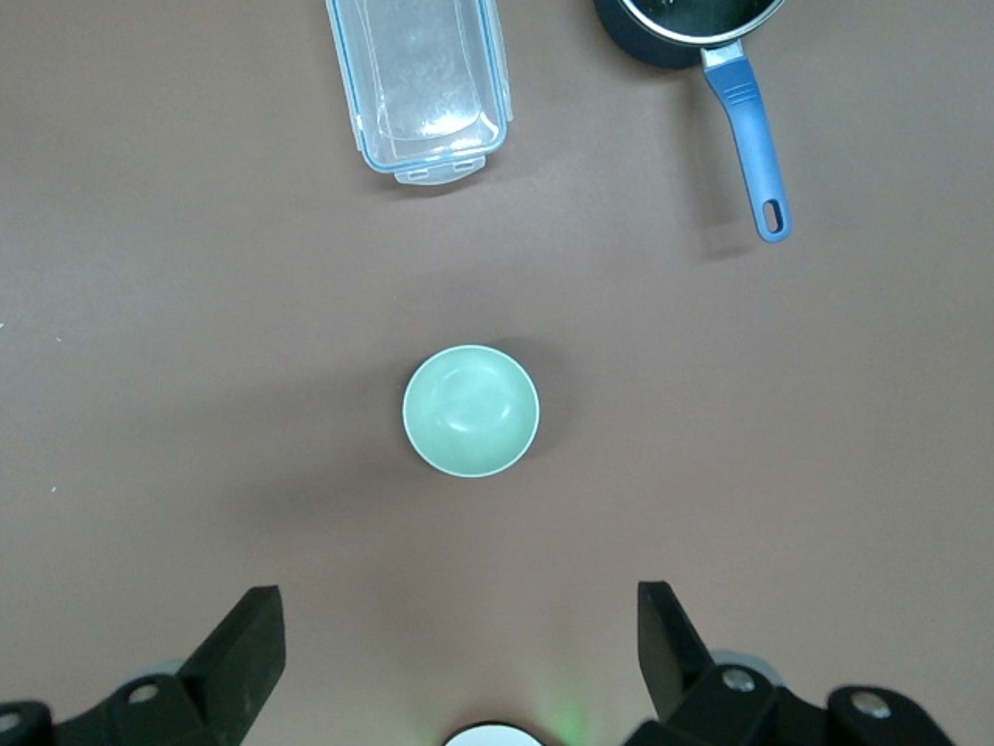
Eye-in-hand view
Q1. Teleop here, how wide is the green bowl so I can set the jaws?
A1. Probably around 13.7 centimetres.

Q2. For this image, determine the depth of the green bowl.
A2. Estimated at 63.2 centimetres.

